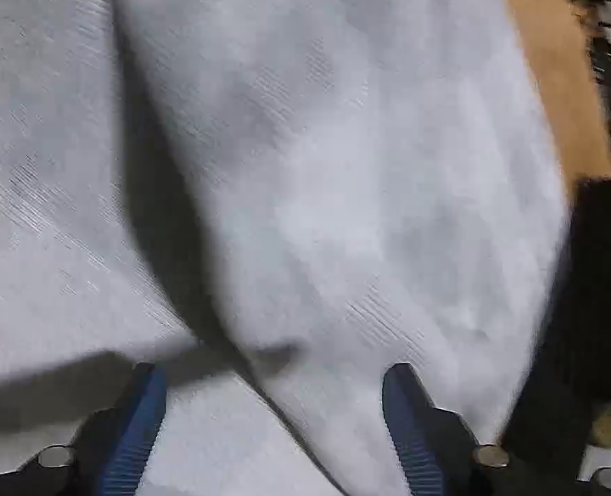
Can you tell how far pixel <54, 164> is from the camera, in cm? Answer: 12.2 centimeters
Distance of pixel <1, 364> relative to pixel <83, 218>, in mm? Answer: 58 millimeters
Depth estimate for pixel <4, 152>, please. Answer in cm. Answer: 11.0 centimeters
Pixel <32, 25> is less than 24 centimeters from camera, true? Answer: yes
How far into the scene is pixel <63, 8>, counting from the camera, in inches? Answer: 4.5 inches
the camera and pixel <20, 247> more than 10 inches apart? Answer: no
